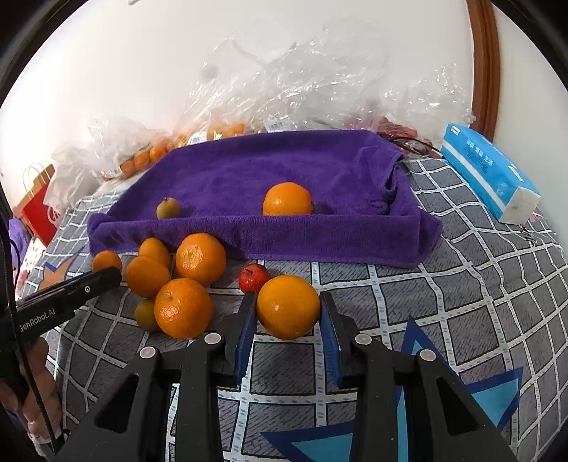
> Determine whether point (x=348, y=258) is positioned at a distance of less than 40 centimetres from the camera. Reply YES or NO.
YES.
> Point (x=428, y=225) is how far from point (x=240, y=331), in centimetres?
About 17.1 centimetres.
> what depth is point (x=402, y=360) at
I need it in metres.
About 0.063 metres.
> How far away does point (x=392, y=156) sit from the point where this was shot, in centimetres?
About 19.2 centimetres.
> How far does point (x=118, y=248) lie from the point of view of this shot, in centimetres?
About 19.4 centimetres.
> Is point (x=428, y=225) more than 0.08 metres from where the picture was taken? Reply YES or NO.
YES.
